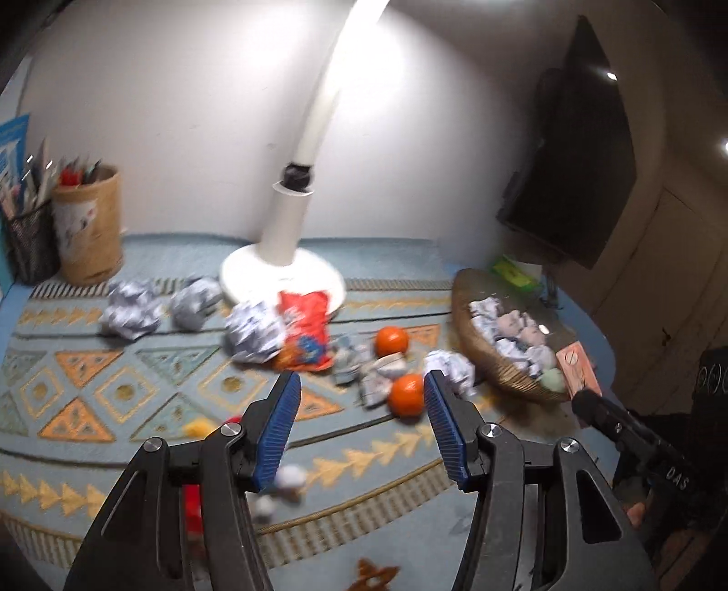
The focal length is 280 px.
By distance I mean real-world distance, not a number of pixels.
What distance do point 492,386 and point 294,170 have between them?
1.211ft

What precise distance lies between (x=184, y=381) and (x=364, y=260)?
13.62 inches

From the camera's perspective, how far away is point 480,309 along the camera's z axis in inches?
15.74

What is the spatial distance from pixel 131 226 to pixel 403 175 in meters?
0.425

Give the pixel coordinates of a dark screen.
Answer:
(583, 159)

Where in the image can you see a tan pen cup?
(91, 227)

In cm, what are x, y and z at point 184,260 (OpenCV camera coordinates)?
(-23.0, -5.6, 30.9)

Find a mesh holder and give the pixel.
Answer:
(32, 246)

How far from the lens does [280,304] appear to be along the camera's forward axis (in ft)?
0.880

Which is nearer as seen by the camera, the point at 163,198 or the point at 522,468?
the point at 522,468

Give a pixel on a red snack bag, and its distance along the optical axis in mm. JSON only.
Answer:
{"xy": [305, 332], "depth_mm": 258}

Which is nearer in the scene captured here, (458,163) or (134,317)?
(134,317)

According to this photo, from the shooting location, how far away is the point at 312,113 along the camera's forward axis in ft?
0.799

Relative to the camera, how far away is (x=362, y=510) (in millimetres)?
169

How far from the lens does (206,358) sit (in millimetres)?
224

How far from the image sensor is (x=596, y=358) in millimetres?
524

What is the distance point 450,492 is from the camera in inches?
7.86

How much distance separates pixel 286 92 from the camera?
0.872ft

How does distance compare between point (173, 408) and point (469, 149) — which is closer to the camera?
point (173, 408)

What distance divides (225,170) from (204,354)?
0.765 feet

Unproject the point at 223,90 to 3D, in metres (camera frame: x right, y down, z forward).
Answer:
(-0.163, -0.253, 0.229)
